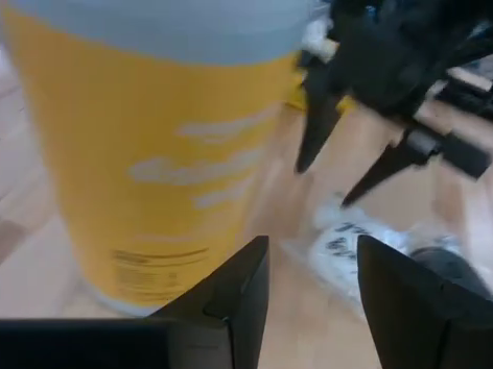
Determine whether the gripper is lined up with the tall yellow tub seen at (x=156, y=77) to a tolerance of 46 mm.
No.
